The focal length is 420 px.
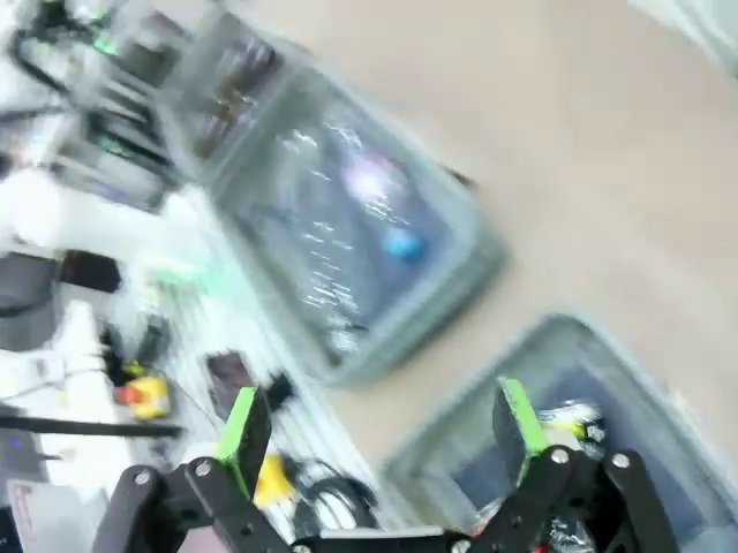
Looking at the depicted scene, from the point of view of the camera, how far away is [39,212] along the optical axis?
535mm

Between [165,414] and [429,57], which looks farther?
[165,414]

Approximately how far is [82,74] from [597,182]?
7.927 ft

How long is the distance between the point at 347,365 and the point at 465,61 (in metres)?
0.377

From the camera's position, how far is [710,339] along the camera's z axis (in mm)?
275

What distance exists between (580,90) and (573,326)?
0.842ft

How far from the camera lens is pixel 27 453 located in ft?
2.803

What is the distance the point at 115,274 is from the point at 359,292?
203.4cm

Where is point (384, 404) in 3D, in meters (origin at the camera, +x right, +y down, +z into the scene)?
(0.015, 0.123, 0.422)

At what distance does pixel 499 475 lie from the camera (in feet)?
1.120

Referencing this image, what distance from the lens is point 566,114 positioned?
14.84 inches

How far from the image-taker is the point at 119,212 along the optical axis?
27.65 inches

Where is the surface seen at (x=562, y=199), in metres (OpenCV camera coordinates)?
(0.185, -0.083, 0.369)

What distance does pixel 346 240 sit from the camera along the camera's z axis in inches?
18.66

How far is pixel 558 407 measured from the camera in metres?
0.328

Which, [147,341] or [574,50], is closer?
[574,50]

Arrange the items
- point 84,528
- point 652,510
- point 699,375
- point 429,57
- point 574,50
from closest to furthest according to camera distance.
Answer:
point 652,510
point 699,375
point 574,50
point 429,57
point 84,528

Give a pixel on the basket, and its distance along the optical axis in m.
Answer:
(542, 346), 0.336 m
